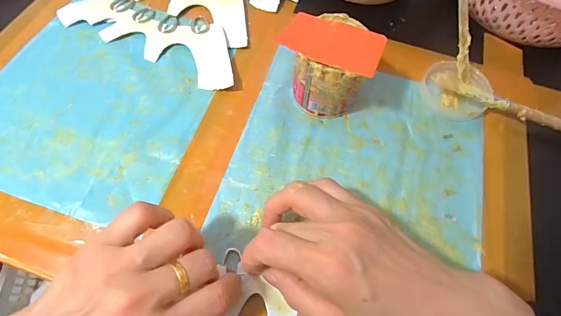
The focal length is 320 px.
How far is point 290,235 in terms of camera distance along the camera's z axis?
7.85 inches

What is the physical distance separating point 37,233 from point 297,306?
0.218 meters

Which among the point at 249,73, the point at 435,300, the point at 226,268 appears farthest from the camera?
the point at 249,73

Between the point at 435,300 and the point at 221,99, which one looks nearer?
the point at 435,300

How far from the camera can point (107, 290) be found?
0.175 meters

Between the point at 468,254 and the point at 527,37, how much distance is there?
24.6cm

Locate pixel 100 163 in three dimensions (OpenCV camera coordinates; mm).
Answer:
(-164, 5, 290)

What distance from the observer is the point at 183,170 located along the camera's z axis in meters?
0.290

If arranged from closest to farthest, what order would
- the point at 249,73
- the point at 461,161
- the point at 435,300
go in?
the point at 435,300
the point at 461,161
the point at 249,73

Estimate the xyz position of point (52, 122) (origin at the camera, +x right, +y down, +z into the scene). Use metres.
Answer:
(-0.221, -0.035, 0.306)

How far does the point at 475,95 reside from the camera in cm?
30.8

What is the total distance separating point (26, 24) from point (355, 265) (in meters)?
0.429

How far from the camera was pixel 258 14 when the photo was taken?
1.221ft

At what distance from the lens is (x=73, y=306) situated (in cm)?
17.6

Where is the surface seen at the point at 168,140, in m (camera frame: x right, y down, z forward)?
(-0.105, -0.017, 0.300)

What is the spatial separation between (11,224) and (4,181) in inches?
1.65

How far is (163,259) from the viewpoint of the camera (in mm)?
192

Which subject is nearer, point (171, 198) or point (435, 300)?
point (435, 300)

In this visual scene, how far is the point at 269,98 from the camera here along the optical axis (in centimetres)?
32.7

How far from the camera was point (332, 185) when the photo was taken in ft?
0.784

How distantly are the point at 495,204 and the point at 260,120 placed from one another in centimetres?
22.1

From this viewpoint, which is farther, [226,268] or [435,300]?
[226,268]

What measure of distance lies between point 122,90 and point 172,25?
97 millimetres
